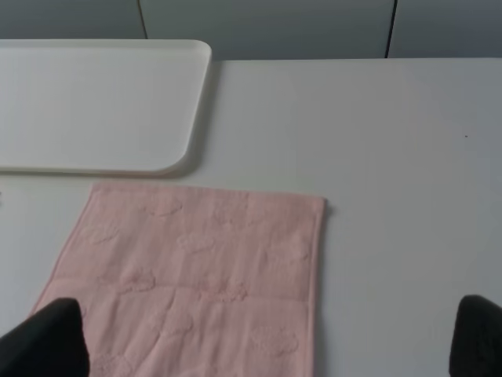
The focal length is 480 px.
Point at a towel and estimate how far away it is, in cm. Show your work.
Position in the image: (190, 280)
Edges: (51, 276), (315, 292)
Span in pixels = √((315 − 51)² + (292 − 276)²) = 264 px
Physical span ≈ 23.6 cm
Depth = focal length × physical span / span in pixels = 480 × 23.6 / 264 = 42.9 cm
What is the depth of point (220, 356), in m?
0.37
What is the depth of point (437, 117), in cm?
55.7
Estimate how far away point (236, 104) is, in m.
0.59
